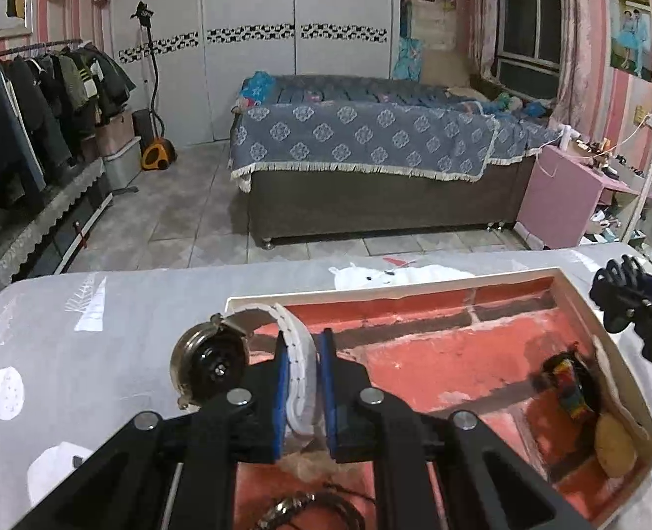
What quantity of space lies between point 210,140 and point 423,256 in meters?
3.219

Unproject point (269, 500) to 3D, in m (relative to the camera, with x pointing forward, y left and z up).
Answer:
(0.136, 0.030, -0.137)

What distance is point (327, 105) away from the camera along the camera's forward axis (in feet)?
3.803

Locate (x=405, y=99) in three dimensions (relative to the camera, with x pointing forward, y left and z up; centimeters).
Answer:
(223.2, -68.9, 137.9)

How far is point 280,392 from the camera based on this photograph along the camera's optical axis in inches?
3.32

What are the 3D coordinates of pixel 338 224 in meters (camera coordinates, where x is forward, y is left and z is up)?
(1.524, -0.066, 0.202)

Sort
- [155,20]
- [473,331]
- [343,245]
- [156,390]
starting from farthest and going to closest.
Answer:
[155,20] → [343,245] → [473,331] → [156,390]

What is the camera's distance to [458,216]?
1618mm

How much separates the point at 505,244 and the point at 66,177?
2825 millimetres

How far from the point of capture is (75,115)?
1.166m

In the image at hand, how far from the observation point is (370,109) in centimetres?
117.5

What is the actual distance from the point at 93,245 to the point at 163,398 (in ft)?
6.303

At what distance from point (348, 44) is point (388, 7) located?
2.164ft

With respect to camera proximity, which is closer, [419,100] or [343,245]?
[343,245]

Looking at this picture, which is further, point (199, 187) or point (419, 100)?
point (419, 100)

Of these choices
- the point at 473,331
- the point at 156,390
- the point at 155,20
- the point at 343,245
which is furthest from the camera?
the point at 155,20

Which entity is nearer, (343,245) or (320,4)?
(343,245)

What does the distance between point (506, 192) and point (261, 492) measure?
1903mm

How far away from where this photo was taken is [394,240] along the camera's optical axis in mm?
1652

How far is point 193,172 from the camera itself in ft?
7.734

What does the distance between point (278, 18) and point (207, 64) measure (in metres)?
0.849

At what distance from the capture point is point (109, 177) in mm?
1967

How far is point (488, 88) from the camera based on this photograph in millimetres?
2433
